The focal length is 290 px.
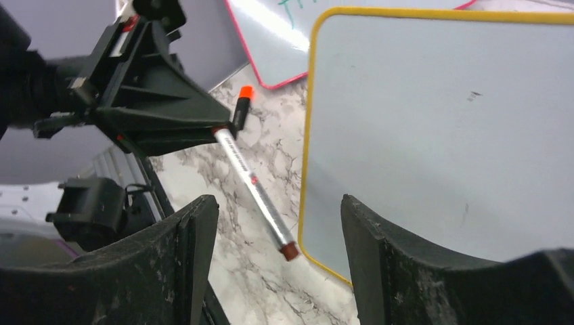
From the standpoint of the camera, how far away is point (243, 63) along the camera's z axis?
0.723m

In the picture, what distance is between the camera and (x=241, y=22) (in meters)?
0.534

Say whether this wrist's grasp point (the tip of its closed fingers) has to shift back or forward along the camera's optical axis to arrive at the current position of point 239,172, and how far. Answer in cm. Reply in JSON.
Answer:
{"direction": "forward", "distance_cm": 3.7}

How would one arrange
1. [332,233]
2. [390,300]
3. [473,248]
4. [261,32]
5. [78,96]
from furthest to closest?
1. [261,32]
2. [332,233]
3. [473,248]
4. [78,96]
5. [390,300]

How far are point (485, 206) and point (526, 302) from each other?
21.3 cm

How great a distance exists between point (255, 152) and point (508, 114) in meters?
0.383

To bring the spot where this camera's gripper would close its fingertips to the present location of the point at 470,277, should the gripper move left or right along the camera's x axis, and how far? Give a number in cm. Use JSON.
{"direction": "right", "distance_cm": 3.3}

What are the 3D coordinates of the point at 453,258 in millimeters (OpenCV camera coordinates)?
(41, 24, 73)

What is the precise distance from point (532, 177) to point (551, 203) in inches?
0.81

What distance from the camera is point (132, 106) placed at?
207mm

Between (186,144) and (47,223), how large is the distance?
0.277 m

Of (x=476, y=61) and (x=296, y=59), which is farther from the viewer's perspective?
(x=296, y=59)

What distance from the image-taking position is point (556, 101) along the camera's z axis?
17.5 centimetres

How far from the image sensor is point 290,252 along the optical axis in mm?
164

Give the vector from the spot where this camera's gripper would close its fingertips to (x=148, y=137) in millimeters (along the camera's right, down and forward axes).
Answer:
(-100, -39, 70)

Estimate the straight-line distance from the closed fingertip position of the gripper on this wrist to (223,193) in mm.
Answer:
357

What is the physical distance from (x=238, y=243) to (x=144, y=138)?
25.3 cm

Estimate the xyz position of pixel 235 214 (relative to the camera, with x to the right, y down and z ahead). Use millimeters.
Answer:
(-84, 79, 459)

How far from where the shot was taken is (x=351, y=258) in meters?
0.125

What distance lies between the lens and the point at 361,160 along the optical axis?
0.869ft

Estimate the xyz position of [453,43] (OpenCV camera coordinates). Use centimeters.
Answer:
(11.0, -8.1, 19.4)

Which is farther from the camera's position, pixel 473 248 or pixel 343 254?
pixel 343 254

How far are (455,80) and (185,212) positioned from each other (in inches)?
7.63

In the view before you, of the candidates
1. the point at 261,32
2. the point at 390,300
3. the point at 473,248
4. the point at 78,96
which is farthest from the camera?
the point at 261,32

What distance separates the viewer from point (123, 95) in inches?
7.96

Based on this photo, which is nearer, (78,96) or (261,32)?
(78,96)

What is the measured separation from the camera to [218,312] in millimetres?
385
